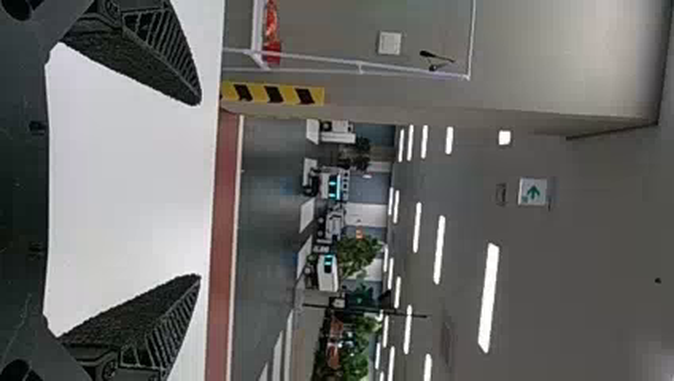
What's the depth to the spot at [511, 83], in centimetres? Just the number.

195.3

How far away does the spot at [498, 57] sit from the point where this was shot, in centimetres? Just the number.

195.2

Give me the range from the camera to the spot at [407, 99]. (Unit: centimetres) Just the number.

200.4

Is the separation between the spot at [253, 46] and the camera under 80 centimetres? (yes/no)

No

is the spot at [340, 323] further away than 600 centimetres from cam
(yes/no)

Yes

